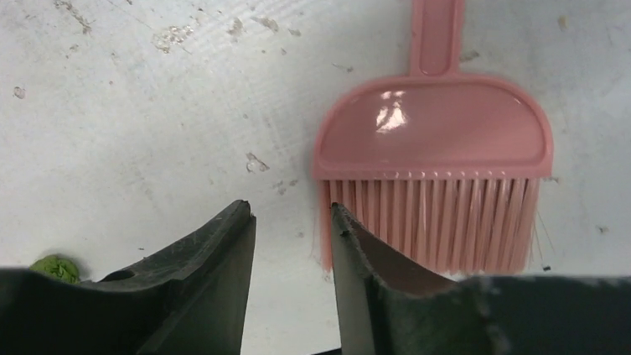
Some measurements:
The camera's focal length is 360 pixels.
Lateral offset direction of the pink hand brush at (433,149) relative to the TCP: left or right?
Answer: Right
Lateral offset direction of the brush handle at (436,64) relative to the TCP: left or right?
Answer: Right
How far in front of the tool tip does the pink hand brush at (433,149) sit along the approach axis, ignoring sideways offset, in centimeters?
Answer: 4.8 cm
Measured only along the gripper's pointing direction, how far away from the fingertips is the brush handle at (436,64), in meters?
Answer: 0.070 m
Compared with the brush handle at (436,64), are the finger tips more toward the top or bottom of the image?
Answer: Bottom
